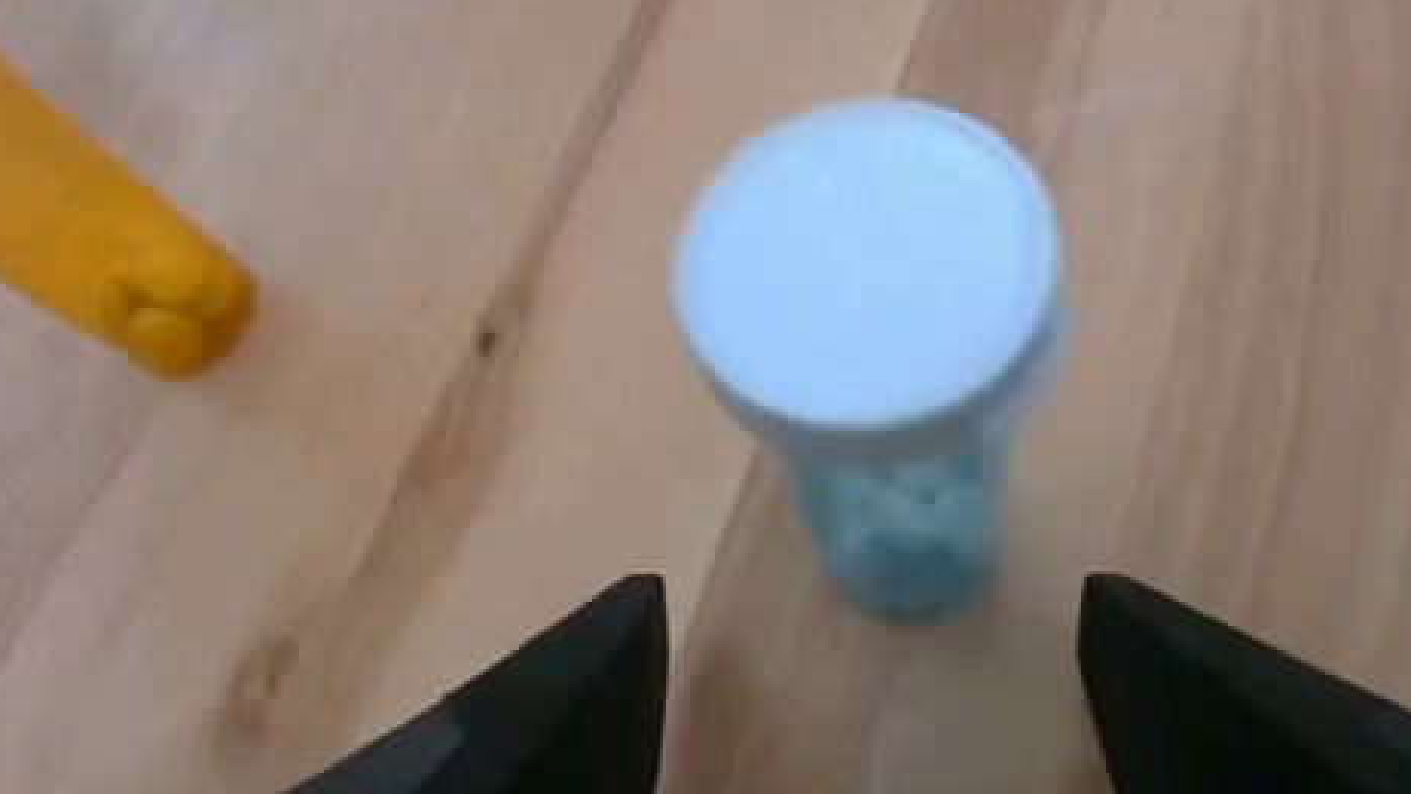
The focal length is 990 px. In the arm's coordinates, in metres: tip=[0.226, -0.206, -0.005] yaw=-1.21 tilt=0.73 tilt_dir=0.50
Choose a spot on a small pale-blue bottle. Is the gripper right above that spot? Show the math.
Small pale-blue bottle: at (875, 352)
Spot straight below the gripper: (863, 627)
Gap right in the image ~ 0.004 m
Gap up in the image ~ 0.007 m
Image right, in the arm's axes = (cos(yaw), sin(yaw)) = (cos(-1.21), sin(-1.21)) = (0.353, -0.936)
Image up, in the arm's axes = (-sin(yaw), cos(yaw)) = (0.936, 0.353)
Move = gap right * image right + gap up * image up = 0.004 * (0.353, -0.936) + 0.007 * (0.936, 0.353) = (0.008, -0.001) m
Target = tip + move = (0.226, -0.206) + (0.008, -0.001) = (0.234, -0.207) m
Distance to move = sqrt(0.008**2 + (-0.001)**2) = 0.008 m
Lined up (within 0.02 m)? 0.008 < 0.02, so yes
